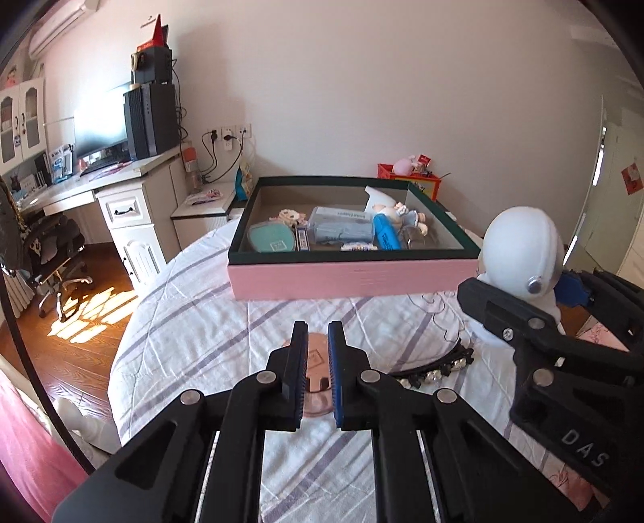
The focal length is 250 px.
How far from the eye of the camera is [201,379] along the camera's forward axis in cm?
17.5

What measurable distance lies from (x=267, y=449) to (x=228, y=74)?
149.9cm

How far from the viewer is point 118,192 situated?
2.553ft

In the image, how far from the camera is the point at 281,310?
24.5 centimetres

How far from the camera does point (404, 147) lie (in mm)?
1317

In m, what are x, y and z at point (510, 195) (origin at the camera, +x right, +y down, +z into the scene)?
(1.593, -0.567, 1.517)

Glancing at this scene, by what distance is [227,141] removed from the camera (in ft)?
3.937

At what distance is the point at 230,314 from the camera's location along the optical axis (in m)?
0.237

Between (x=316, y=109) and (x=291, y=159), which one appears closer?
(x=316, y=109)

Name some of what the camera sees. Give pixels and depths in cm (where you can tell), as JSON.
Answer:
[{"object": "thin pink disc", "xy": [315, 364]}, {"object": "striped bedcover", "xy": [192, 322], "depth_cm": 22.2}]

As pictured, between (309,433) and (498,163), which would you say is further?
(498,163)

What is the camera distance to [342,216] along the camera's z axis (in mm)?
338

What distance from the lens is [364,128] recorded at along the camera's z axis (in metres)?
1.243

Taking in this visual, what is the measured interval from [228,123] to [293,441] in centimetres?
144.3

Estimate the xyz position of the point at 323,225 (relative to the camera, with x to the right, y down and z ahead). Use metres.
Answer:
(0.009, -0.051, 0.326)

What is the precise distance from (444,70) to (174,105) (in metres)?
1.576

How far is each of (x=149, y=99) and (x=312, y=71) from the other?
842 mm

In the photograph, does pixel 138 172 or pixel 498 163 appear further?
pixel 498 163
